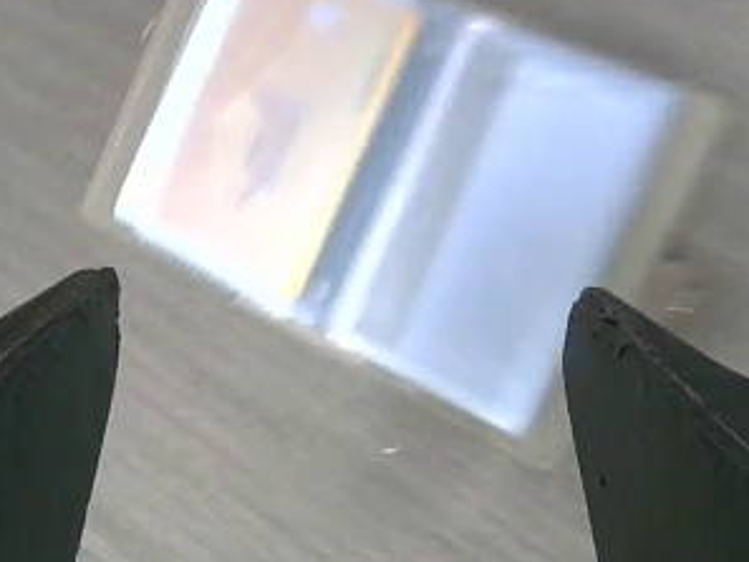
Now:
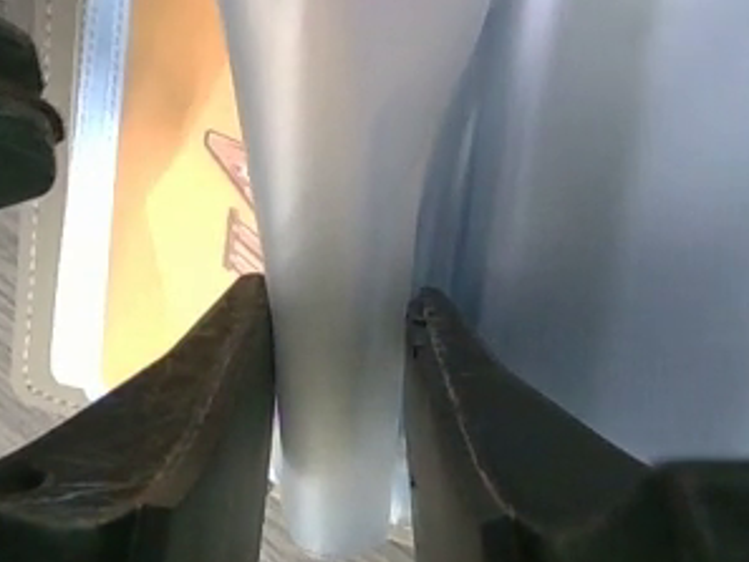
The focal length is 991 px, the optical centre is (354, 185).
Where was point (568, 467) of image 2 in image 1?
on the gripper
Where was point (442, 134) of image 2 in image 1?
[452, 137]
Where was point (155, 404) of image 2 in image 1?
on the gripper
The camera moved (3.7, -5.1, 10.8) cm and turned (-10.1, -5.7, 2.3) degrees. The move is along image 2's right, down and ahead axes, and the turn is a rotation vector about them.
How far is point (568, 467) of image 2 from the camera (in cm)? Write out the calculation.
In image 1: it moves with the camera, so can't triangulate
Depth ≈ 8.0 cm
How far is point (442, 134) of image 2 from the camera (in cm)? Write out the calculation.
In image 1: (452, 137)
Lens distortion: small
Corrected for the turn = (452, 137) rotated by (10.1, 5.7, -2.3) degrees = (551, -50)
Disparity in y = -50 − 134 = -184 px
Pixels from centre = -50 − 185 = -235 px
Depth = (focal length × move down − pixels from centre × move ahead) / disparity = (991 × (-5.1) − (-235) × 10.8) / (-184) = (-5054.1 − (-2538)) / (-184) = -2516.1 / (-184) = 13.7 cm
